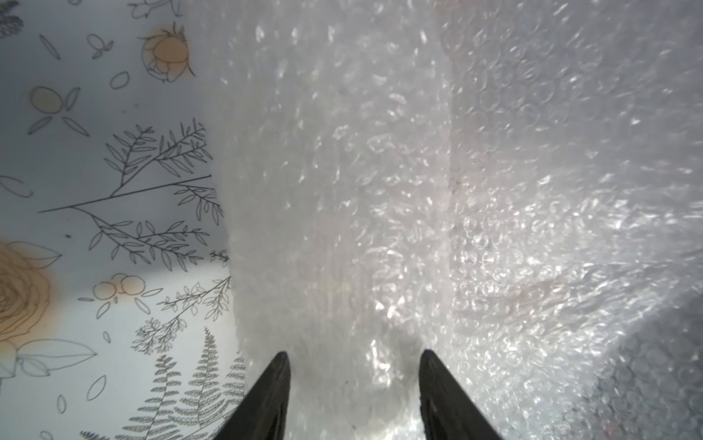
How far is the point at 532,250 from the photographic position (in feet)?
0.392

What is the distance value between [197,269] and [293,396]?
0.268 feet

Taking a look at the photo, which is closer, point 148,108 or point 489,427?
point 489,427

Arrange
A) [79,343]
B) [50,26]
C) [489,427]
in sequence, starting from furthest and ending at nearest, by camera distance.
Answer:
[79,343] > [50,26] > [489,427]

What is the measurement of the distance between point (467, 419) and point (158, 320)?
141 millimetres

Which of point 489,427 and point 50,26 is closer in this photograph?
point 489,427

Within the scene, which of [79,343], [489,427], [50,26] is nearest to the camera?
[489,427]

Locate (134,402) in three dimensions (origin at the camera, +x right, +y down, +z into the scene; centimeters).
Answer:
(-11.0, 8.6, 13.2)

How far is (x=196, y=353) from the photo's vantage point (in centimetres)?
13.9

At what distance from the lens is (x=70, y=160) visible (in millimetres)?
106

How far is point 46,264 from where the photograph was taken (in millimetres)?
109

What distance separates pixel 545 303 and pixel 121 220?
203 mm

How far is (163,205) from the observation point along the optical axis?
0.397 ft

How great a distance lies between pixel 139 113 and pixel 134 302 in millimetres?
82

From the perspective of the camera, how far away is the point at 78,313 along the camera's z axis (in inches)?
4.58

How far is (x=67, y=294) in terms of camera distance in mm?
114

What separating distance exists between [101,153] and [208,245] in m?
0.056

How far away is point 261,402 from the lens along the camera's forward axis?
71 mm

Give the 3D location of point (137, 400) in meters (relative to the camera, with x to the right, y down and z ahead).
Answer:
(-0.109, 0.086, 0.132)

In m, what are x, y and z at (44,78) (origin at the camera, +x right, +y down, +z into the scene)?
(-0.119, -0.051, 0.099)

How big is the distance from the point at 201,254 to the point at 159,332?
4.2 centimetres

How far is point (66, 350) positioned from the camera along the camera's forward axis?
0.385 feet

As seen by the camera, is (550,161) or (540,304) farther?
(540,304)
